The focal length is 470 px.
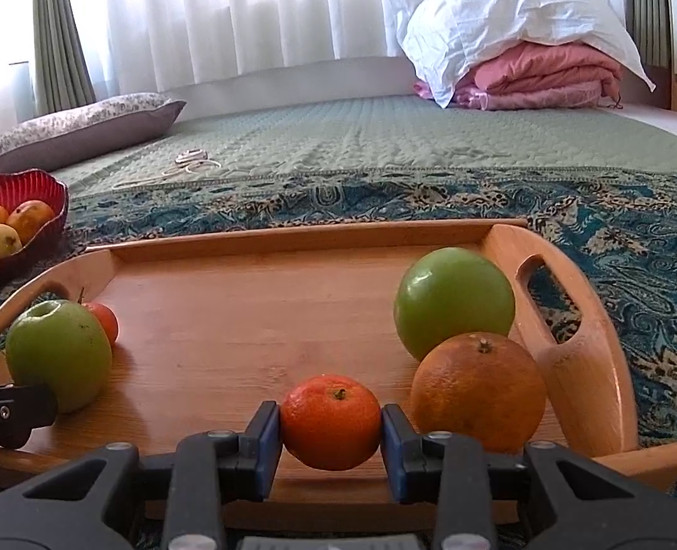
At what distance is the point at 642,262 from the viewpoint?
31.6cm

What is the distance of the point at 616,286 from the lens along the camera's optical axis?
0.945 ft

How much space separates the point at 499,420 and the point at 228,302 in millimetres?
206

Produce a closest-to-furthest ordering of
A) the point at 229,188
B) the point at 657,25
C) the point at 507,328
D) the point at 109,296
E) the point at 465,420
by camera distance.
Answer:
the point at 465,420
the point at 507,328
the point at 109,296
the point at 229,188
the point at 657,25

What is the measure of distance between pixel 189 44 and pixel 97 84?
411 millimetres

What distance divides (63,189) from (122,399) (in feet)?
1.284

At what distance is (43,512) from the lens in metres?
0.054

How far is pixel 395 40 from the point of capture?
145.9 cm

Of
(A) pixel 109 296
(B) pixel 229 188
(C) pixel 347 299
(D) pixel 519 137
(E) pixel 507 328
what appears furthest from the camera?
(D) pixel 519 137

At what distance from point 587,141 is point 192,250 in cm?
74.3

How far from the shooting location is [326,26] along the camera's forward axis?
1.477m

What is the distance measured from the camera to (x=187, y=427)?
204 millimetres

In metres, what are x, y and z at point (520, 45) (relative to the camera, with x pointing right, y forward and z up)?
(0.517, 1.155, 0.660)

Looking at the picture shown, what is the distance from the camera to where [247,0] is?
4.734 feet

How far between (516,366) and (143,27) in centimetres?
182.5

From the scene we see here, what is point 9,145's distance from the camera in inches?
42.74

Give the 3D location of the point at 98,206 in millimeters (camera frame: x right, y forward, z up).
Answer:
(-346, 611, 103)

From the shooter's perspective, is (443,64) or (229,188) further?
(443,64)

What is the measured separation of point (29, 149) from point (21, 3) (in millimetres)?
888

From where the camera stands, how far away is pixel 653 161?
24.69 inches

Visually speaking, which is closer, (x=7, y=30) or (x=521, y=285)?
(x=521, y=285)

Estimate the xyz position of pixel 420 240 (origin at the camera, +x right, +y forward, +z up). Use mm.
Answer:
(63, 359, 27)

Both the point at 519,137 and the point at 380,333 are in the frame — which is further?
the point at 519,137
